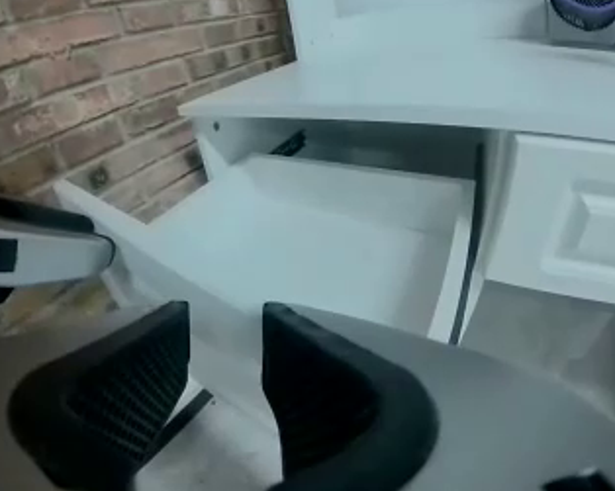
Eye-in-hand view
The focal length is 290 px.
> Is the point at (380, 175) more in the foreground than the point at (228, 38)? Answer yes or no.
Yes
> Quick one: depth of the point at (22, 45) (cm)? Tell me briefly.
21.5 cm or so.
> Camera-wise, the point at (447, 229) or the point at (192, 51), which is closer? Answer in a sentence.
The point at (447, 229) is closest.
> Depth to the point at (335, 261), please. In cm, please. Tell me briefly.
Depth: 35.0 cm.
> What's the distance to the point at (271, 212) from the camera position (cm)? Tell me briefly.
Close to 45.2 cm.
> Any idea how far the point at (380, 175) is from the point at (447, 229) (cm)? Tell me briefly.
10.4 cm
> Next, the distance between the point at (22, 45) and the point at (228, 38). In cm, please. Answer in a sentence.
It comes to 44.1 cm.
